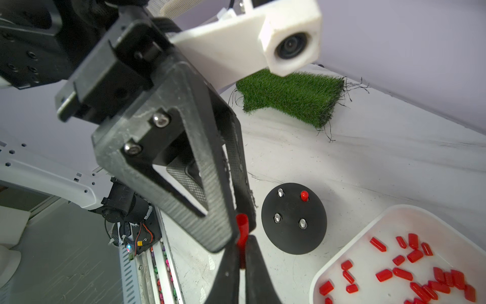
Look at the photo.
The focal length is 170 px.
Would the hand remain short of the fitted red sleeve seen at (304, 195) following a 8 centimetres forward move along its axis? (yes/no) Yes.
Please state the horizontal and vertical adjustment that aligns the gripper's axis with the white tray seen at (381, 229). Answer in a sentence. The sideways and vertical offset from the gripper's axis to the white tray seen at (381, 229) is 26.9 centimetres to the right and 18.6 centimetres down.
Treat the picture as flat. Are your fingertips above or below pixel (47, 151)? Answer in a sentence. The fingertips appear below pixel (47, 151) in the picture.
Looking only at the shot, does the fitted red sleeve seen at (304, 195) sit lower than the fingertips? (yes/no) No.
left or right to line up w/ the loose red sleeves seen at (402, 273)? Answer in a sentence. Measured against the claw, the loose red sleeves seen at (402, 273) lies right.
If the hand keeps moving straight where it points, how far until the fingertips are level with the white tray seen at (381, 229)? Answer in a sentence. The gripper's remaining advance to be level with the white tray seen at (381, 229) is 16.6 centimetres.
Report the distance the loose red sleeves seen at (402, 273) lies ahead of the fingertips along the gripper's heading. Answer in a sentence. Only counting the approach direction, the loose red sleeves seen at (402, 273) is forward of the fingertip plane by 10.5 centimetres.
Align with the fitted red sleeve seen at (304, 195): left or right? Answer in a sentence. Compared with the jaws, the fitted red sleeve seen at (304, 195) is off to the right.
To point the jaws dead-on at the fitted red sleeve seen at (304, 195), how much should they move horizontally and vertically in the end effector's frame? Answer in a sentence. In the gripper's frame, pointing the fingers straight at the fitted red sleeve seen at (304, 195) calls for a shift of 10.3 centimetres to the right and 10.0 centimetres down.
